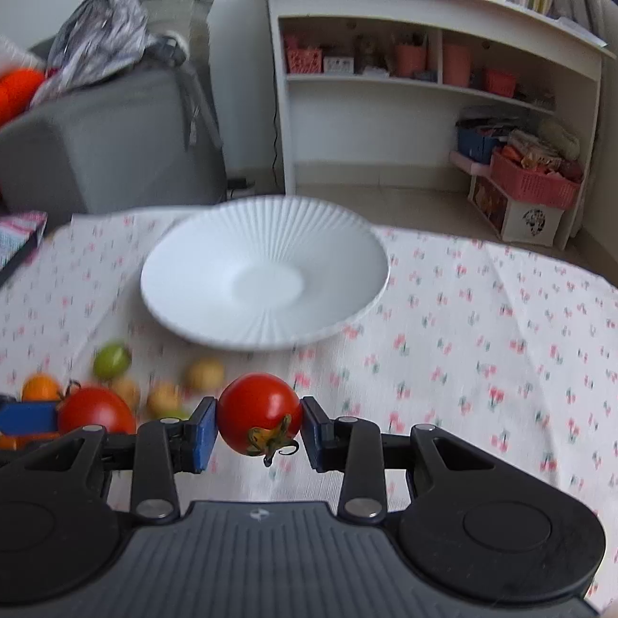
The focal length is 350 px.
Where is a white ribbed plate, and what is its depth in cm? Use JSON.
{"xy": [273, 271], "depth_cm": 33.6}
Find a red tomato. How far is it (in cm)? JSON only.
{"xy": [259, 415], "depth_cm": 13.0}
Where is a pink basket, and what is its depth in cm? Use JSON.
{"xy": [523, 185], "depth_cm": 76.2}
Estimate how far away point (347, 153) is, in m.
1.197
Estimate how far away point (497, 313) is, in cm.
27.6
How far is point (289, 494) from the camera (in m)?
0.195
